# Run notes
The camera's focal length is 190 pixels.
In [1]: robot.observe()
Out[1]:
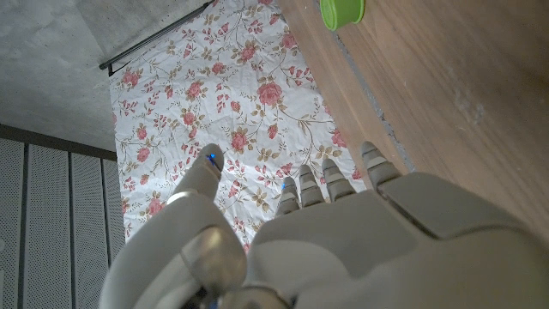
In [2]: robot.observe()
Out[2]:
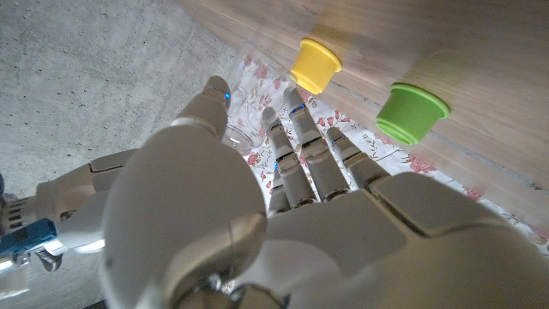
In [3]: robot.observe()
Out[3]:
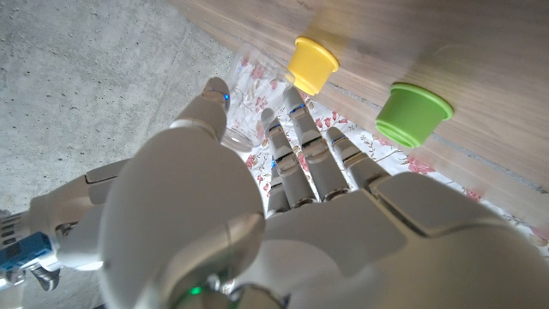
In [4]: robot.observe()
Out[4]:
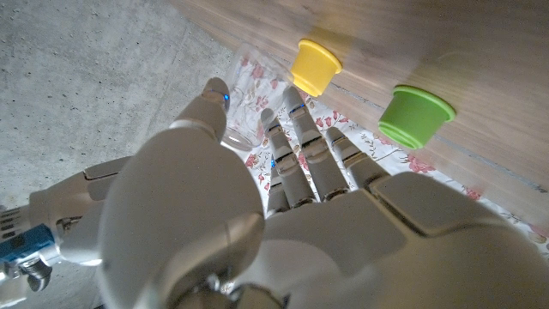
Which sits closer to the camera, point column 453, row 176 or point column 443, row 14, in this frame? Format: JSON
{"estimate": "point column 443, row 14"}
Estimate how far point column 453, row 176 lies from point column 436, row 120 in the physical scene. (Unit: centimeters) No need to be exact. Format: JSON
{"estimate_cm": 31}
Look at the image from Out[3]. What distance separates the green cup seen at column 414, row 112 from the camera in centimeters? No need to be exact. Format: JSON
{"estimate_cm": 14}
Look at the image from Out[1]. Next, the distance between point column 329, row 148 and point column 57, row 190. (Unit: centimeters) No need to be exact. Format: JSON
{"estimate_cm": 154}
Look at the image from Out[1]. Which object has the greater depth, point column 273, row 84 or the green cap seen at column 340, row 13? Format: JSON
{"estimate": "point column 273, row 84"}
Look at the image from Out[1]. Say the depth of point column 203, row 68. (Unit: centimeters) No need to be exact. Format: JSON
{"estimate_cm": 73}
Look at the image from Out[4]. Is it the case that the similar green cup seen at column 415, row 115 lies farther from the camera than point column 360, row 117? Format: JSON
{"estimate": false}
